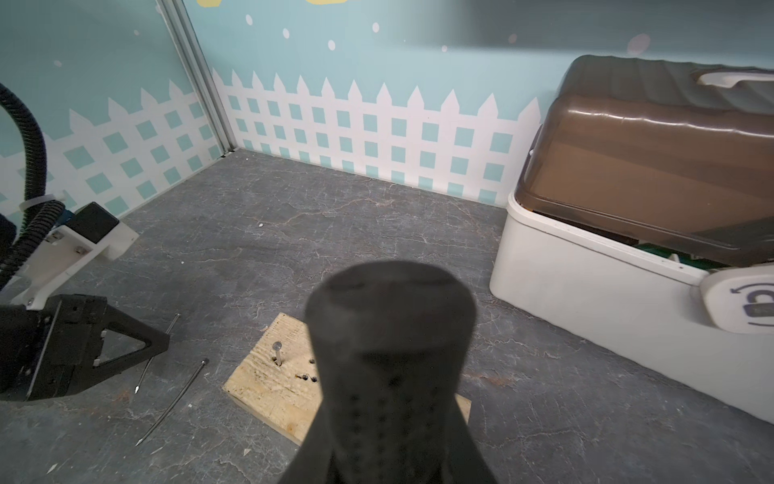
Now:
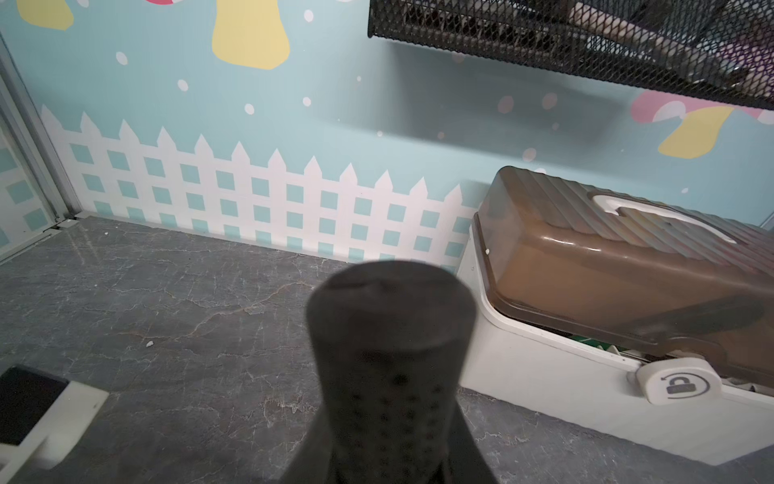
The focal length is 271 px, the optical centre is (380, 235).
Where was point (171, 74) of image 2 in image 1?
[279, 25]
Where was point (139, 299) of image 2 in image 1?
[259, 199]
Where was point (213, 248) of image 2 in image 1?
[309, 171]
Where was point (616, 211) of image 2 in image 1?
[733, 85]
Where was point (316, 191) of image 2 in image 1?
[387, 119]
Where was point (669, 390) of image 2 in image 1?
[748, 310]
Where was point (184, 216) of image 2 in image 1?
[294, 149]
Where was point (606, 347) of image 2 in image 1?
[667, 255]
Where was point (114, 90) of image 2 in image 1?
[247, 48]
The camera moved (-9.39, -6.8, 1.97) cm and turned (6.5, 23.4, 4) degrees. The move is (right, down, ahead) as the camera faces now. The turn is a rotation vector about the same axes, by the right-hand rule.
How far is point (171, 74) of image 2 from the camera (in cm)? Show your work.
Match in image 1: (279, 25)
Lens distortion: small, but non-square pixels can throw off triangulation
Depth ≈ 39.0 cm
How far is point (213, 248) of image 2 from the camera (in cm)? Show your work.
Match in image 1: (309, 171)
Lens distortion: small
Corrected for the turn = (309, 171) rotated by (-6.5, -23.4, -4) degrees = (167, 203)
Parallax in x = 167 - 213 = -46 px
Pixels from centre = 167 - 380 = -213 px
Depth = (focal length · move right - pixels from centre · move ahead) / parallax = (271 · (-9.39) - (-213) · 1.97) / (-46) = (-2544.69 - (-419.61)) / (-46) = -2125.08 / (-46) = 46.2 cm
